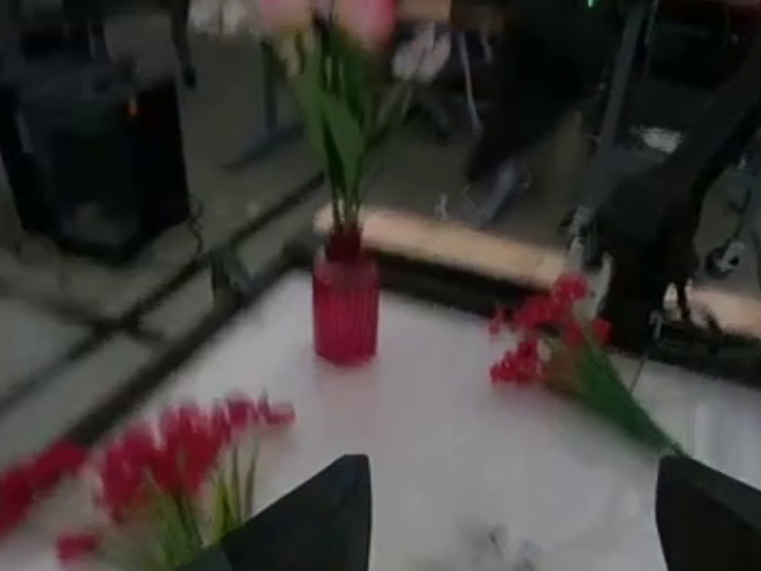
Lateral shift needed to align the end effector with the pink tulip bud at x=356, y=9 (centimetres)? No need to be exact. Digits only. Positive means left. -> +7
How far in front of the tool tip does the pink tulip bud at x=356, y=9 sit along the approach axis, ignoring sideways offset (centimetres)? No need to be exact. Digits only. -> 36
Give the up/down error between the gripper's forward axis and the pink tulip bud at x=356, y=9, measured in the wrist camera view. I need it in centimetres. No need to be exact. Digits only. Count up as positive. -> +12
